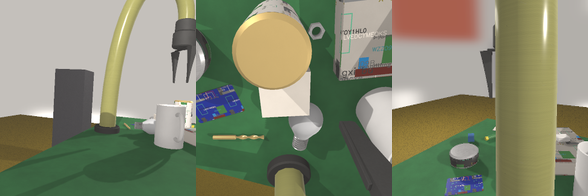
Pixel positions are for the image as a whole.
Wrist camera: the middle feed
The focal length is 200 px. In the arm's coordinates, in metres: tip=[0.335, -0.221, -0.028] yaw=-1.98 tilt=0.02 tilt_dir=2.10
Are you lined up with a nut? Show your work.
Nut: pixel (318, 35)
Where the gripper would land: (267, 76)
Offset right in the picture ~ 0.064 m
Offset up in the picture ~ 0.006 m
Picture right, in the arm's axes = (cos(yaw), sin(yaw)) = (cos(-1.98), sin(-1.98)) = (-0.398, -0.917)
Picture up, in the arm's axes = (-sin(yaw), cos(yaw)) = (0.917, -0.398)
Move = offset right * picture right + offset up * picture up = 0.064 * (-0.398, -0.917) + 0.006 * (0.917, -0.398) = (-0.020, -0.061) m
Goal = tip + move = (0.335, -0.221) + (-0.020, -0.061) = (0.315, -0.282) m
Distance to move = sqrt((-0.020)**2 + (-0.061)**2) = 0.064 m
Lined up (within 0.02 m)? 0.064 >= 0.02, so no
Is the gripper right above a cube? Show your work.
Cube: pixel (287, 99)
Where the gripper would land: (267, 76)
Offset right in the picture ~ 0.020 m
Offset up in the picture ~ -0.059 m
Picture right, in the arm's axes = (cos(yaw), sin(yaw)) = (cos(-1.98), sin(-1.98)) = (-0.398, -0.917)
Picture up, in the arm's axes = (-sin(yaw), cos(yaw)) = (0.917, -0.398)
Move = offset right * picture right + offset up * picture up = 0.020 * (-0.398, -0.917) + (-0.059) * (0.917, -0.398) = (-0.062, 0.005) m
Goal = tip + move = (0.335, -0.221) + (-0.062, 0.005) = (0.273, -0.216) m
Distance to move = sqrt((-0.062)**2 + 0.005**2) = 0.062 m
Lined up (within 0.02 m)? 0.062 >= 0.02, so no
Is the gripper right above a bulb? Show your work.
Bulb: pixel (305, 127)
Where the gripper would land: (267, 76)
Offset right in the picture ~ 0.047 m
Offset up in the picture ~ -0.114 m
Picture right, in the arm's axes = (cos(yaw), sin(yaw)) = (cos(-1.98), sin(-1.98)) = (-0.398, -0.917)
Picture up, in the arm's axes = (-sin(yaw), cos(yaw)) = (0.917, -0.398)
Move = offset right * picture right + offset up * picture up = 0.047 * (-0.398, -0.917) + (-0.114) * (0.917, -0.398) = (-0.123, 0.002) m
Goal = tip + move = (0.335, -0.221) + (-0.123, 0.002) = (0.212, -0.219) m
Distance to move = sqrt((-0.123)**2 + 0.002**2) = 0.123 m
Lined up (within 0.02 m)? 0.123 >= 0.02, so no
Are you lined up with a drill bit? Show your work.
Drill bit: pixel (235, 136)
Where the gripper would land: (267, 76)
Offset right in the picture ~ -0.072 m
Offset up in the picture ~ -0.173 m
Picture right, in the arm's axes = (cos(yaw), sin(yaw)) = (cos(-1.98), sin(-1.98)) = (-0.398, -0.917)
Picture up, in the arm's axes = (-sin(yaw), cos(yaw)) = (0.917, -0.398)
Move = offset right * picture right + offset up * picture up = -0.072 * (-0.398, -0.917) + (-0.173) * (0.917, -0.398) = (-0.130, 0.135) m
Goal = tip + move = (0.335, -0.221) + (-0.130, 0.135) = (0.205, -0.086) m
Distance to move = sqrt((-0.130)**2 + 0.135**2) = 0.187 m
Lined up (within 0.02 m)? 0.187 >= 0.02, so no
